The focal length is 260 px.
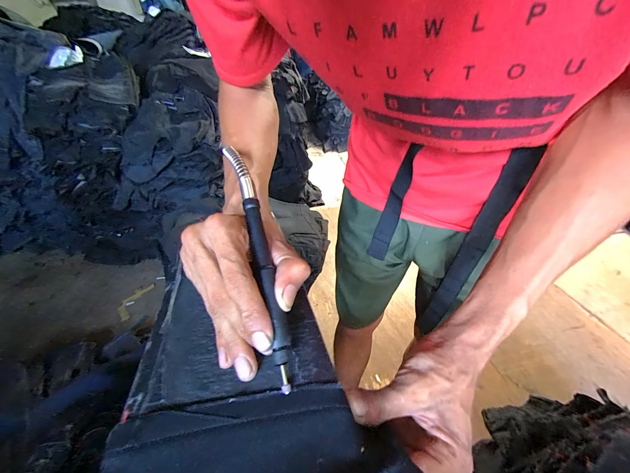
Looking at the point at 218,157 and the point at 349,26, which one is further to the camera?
the point at 218,157

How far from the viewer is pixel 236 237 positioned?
19.4 cm

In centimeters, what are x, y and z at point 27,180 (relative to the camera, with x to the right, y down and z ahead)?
(-144.7, -28.1, 133.3)

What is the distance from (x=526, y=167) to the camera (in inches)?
12.70

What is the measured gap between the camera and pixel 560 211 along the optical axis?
21.6cm

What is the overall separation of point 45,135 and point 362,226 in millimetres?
1415

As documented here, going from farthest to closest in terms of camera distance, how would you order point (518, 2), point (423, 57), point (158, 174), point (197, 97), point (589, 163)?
point (197, 97) > point (158, 174) > point (589, 163) > point (423, 57) > point (518, 2)

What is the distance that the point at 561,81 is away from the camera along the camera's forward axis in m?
0.169

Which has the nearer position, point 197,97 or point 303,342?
point 303,342

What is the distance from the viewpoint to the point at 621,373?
1.003 m

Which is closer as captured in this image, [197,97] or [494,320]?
[494,320]

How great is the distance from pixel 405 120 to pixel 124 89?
1.505 metres

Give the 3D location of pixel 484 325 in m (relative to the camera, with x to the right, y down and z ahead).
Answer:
(0.139, 0.073, 0.218)

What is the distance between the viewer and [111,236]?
50.45 inches

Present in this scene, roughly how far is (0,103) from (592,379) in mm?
2984

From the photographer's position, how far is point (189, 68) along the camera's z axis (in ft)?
4.845

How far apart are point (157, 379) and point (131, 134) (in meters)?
1.286

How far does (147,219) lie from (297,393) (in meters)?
1.402

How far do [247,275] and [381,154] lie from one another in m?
0.314

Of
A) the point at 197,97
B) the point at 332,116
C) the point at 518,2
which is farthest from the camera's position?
the point at 332,116

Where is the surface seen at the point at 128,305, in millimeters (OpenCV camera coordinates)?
(-882, 329, 1254)

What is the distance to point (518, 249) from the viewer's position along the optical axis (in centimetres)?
22.8

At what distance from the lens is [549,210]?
0.729ft
